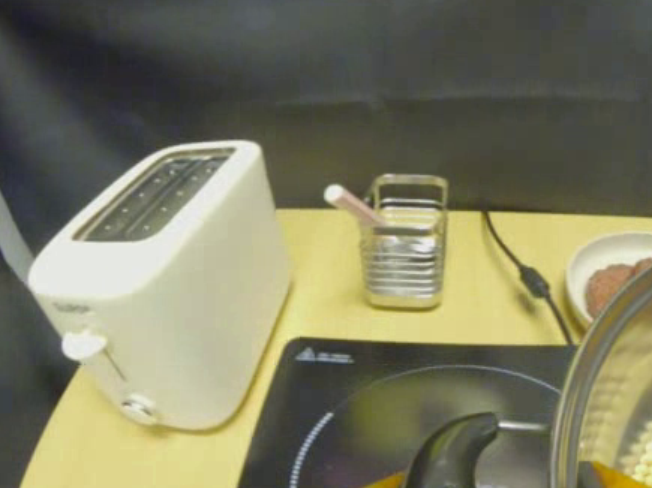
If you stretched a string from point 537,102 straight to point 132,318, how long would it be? 485 millimetres
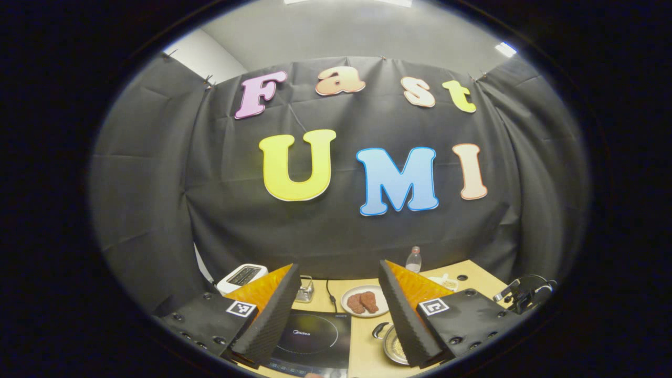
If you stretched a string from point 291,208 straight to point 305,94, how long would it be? 667 millimetres
